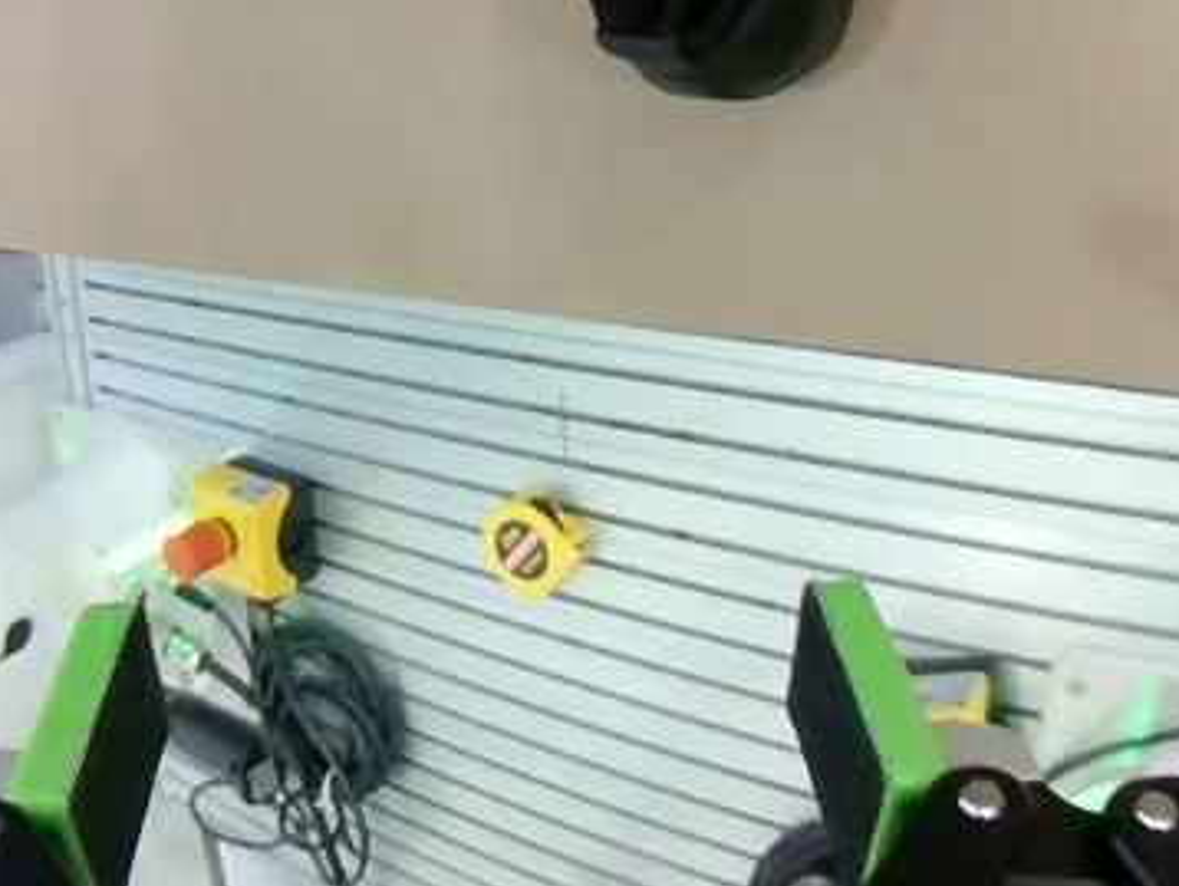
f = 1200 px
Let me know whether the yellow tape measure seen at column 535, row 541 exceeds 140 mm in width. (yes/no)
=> No.
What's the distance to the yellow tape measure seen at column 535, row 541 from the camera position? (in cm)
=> 70.0
